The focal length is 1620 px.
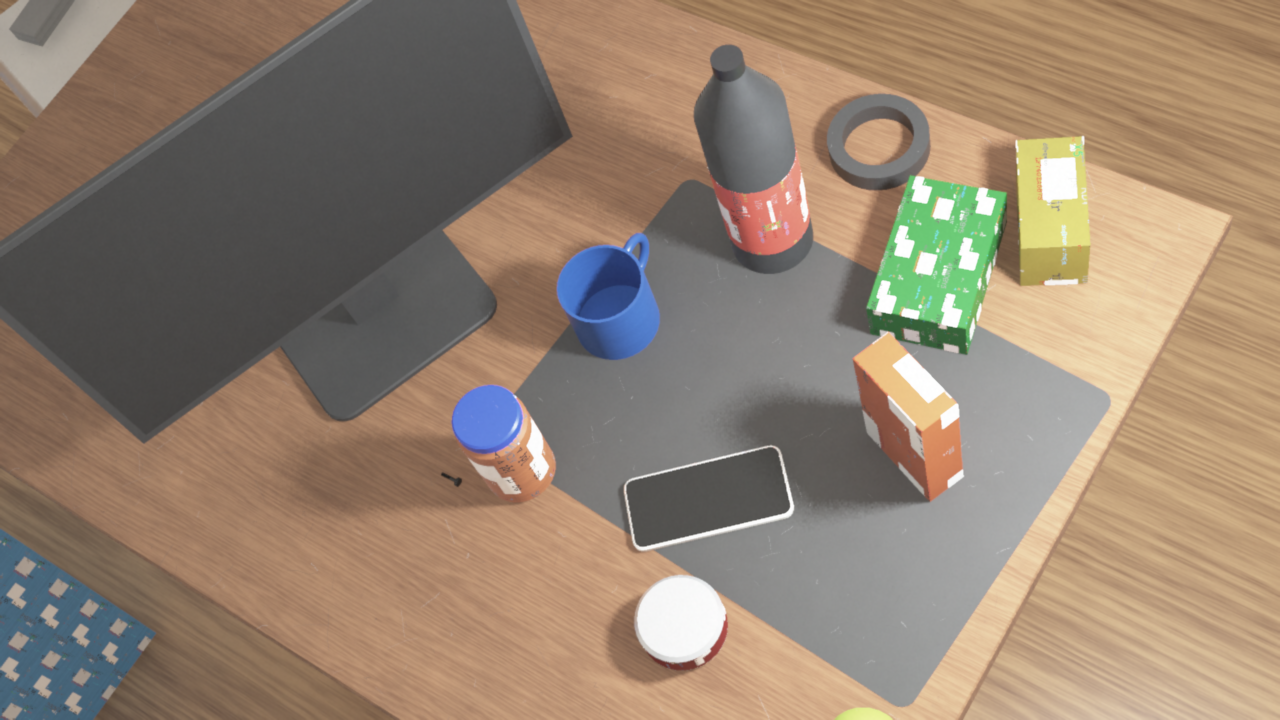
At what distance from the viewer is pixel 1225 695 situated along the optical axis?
6.996 ft

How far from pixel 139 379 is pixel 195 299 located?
0.347ft

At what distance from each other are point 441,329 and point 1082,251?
66.9cm

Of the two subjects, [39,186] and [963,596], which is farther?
[39,186]

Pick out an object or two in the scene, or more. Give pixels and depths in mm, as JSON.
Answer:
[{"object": "box", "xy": [937, 264], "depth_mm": 1603}]

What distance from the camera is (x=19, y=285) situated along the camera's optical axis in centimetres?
142.7

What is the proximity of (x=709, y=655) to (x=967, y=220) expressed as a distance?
1.649 feet

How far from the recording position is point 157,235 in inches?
58.43

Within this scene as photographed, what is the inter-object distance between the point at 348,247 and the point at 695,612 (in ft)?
1.686

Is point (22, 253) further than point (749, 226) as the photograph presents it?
No

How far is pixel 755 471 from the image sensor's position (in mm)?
1595

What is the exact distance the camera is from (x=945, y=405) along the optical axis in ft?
4.652

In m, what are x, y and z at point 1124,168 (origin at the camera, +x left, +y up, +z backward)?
(-0.754, 0.298, -2.524)

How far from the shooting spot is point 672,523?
158.7 cm

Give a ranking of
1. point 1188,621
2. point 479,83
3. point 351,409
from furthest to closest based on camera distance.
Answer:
point 1188,621, point 351,409, point 479,83

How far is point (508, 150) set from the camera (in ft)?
5.569

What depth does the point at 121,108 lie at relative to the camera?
200.1 centimetres

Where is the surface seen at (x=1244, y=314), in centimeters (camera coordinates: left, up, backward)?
(-88.4, 6.7, -237.2)
